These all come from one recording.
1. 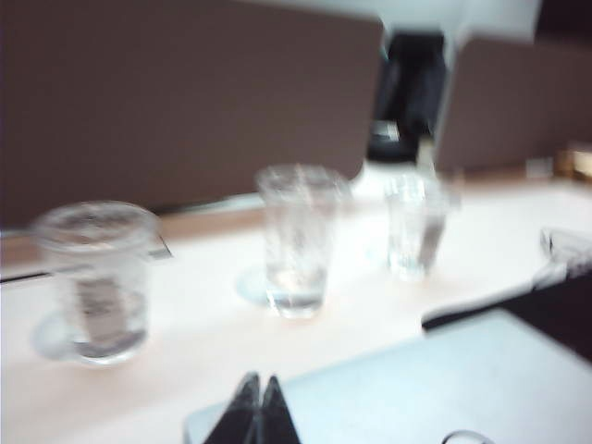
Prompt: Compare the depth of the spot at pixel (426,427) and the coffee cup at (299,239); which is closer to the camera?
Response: spot at pixel (426,427)

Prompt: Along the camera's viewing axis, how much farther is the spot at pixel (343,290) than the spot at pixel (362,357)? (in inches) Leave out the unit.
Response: 6.0

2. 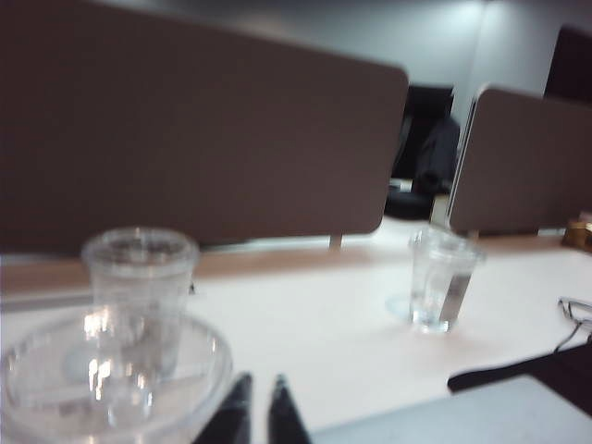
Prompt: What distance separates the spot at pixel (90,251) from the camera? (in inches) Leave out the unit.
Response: 14.2

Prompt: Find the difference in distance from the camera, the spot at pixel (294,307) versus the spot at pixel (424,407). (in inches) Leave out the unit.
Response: 8.2

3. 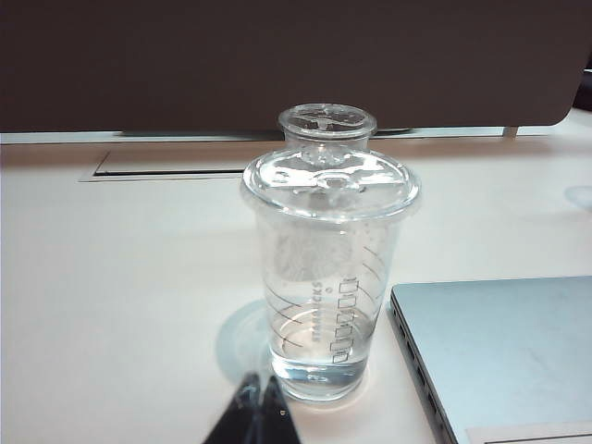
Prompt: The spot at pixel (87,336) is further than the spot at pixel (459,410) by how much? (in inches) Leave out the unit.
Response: 2.9

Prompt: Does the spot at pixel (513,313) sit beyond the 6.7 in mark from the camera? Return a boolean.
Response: true

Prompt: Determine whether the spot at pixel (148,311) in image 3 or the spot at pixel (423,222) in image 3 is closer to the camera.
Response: spot at pixel (148,311) in image 3

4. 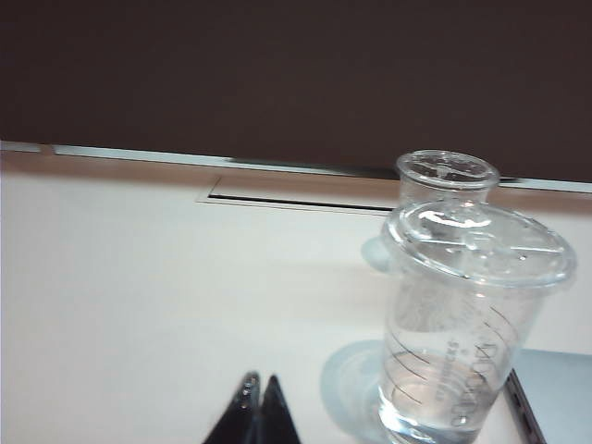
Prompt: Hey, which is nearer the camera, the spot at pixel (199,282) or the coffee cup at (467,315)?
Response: coffee cup at (467,315)

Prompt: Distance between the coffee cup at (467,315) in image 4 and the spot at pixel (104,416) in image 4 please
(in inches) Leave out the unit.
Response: 9.7

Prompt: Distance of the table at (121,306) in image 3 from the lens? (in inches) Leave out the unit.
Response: 14.0

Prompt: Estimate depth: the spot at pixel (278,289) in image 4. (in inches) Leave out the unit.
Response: 17.0

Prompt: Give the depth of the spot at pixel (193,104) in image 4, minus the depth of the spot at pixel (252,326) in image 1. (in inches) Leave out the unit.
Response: 10.3

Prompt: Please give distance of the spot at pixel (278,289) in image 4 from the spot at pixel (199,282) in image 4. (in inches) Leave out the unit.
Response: 3.3

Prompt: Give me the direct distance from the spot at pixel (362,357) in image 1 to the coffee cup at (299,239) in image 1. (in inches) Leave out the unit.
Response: 5.1

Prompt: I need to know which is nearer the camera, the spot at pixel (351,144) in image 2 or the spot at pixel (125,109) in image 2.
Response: spot at pixel (125,109) in image 2

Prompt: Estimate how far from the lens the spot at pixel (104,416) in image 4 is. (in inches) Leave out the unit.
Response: 11.3

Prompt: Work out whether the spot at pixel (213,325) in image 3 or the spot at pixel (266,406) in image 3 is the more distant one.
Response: spot at pixel (213,325) in image 3

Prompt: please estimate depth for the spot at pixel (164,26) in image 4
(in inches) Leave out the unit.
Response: 25.6

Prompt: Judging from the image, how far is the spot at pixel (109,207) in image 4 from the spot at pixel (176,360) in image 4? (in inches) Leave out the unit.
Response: 13.1

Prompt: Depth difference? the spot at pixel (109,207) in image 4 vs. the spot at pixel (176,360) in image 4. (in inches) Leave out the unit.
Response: 10.0

